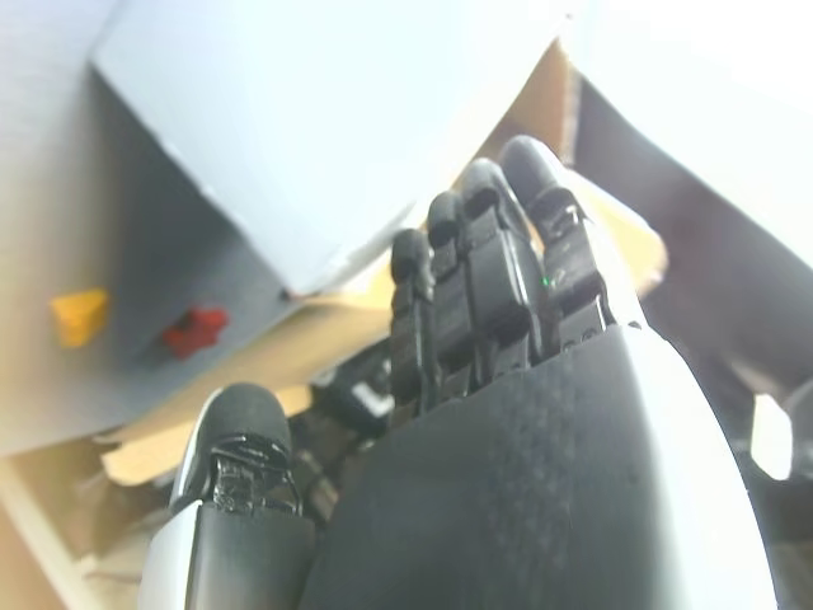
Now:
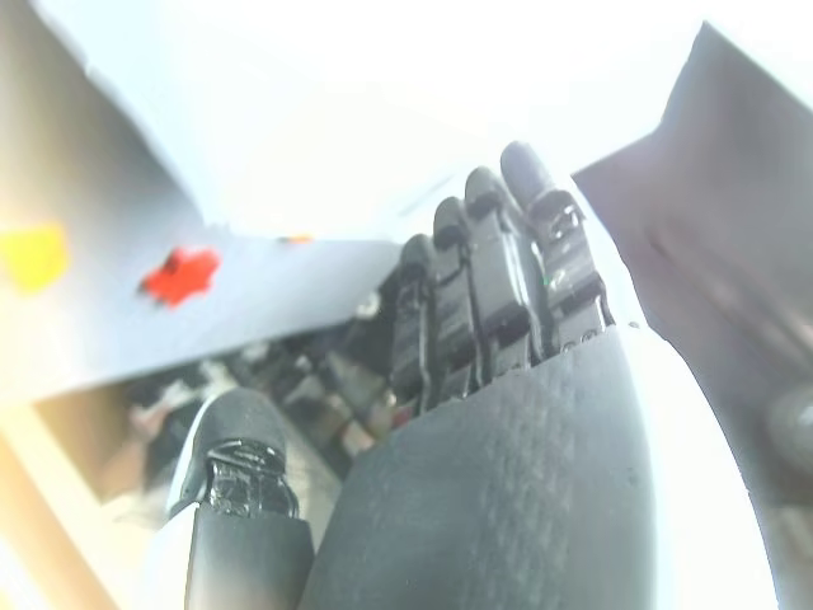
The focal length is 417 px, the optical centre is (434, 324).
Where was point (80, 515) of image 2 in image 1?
[57, 571]
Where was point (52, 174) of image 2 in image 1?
[110, 248]
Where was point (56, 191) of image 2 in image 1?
[109, 261]
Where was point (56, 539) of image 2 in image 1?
[33, 595]
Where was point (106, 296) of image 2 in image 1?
[125, 351]
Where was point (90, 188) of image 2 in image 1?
[136, 259]
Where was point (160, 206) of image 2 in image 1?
[187, 273]
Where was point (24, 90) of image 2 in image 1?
[106, 186]
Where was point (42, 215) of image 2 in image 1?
[93, 281]
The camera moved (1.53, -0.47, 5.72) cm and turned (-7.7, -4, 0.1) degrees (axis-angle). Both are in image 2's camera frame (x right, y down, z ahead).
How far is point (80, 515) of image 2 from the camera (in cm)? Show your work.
Same point in image 1: (57, 571)
Lens distortion: too large to triangulate
Depth by eye ≈ 52.8 cm
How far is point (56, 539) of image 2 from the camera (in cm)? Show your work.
Same point in image 1: (33, 595)
Lens distortion: too large to triangulate
Depth by eye ≈ 48.9 cm
